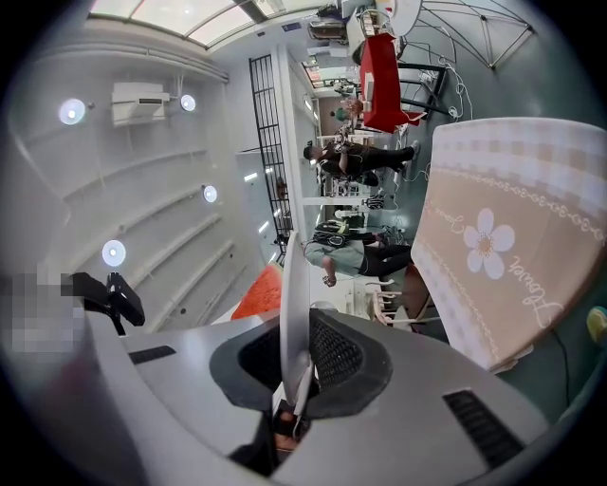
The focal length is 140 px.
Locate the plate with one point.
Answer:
[295,286]

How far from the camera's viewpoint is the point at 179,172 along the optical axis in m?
3.543

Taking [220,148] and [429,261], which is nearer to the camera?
[429,261]

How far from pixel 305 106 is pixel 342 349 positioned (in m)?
6.348

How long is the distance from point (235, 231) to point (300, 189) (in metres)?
3.447

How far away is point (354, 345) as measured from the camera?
2.39 inches

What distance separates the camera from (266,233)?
6652 mm

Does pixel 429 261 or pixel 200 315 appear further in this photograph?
pixel 200 315

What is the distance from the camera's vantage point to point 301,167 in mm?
4493

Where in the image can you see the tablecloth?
[502, 238]

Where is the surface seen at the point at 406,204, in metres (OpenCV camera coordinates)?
(1.547, -0.541, 1.909)

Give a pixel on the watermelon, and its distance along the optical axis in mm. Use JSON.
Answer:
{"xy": [256, 295], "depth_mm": 133}

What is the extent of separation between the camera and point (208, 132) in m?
3.983

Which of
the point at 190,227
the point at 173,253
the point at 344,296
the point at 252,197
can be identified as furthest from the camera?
the point at 252,197

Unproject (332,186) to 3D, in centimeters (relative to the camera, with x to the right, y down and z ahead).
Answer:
(91.7, -182.5, 470.0)

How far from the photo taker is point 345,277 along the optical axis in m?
2.855

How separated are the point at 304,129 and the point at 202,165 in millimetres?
3919

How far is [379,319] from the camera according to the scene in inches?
38.73

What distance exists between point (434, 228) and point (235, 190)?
19.814ft

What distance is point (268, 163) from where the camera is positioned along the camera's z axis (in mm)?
4565
